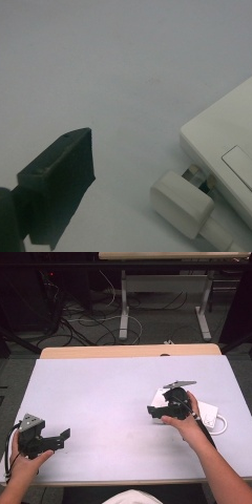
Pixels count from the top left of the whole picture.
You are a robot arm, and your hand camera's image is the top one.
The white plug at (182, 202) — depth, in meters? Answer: It's roughly 0.121 m from the lens.
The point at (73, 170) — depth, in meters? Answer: It's roughly 0.082 m from the lens.
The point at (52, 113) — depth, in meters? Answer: It's roughly 0.227 m from the lens.
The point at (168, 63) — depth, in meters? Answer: It's roughly 0.217 m from the lens.
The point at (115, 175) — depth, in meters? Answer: It's roughly 0.178 m from the lens.
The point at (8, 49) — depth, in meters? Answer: It's roughly 0.294 m from the lens.
